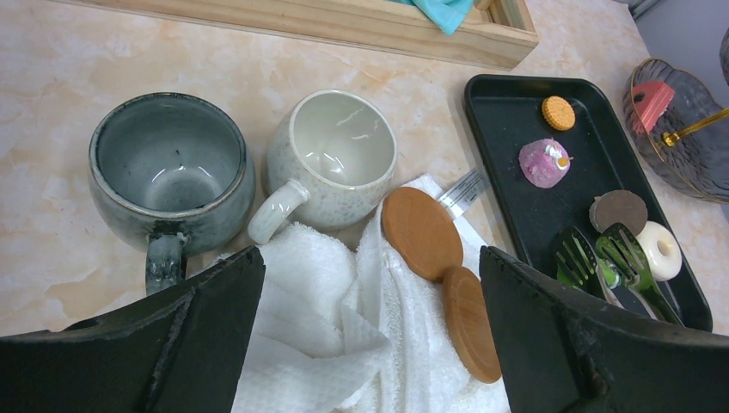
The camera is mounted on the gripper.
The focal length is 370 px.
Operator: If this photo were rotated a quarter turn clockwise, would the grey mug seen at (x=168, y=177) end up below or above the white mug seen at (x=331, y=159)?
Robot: above
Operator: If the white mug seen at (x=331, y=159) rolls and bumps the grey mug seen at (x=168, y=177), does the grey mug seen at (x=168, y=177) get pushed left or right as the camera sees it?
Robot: left
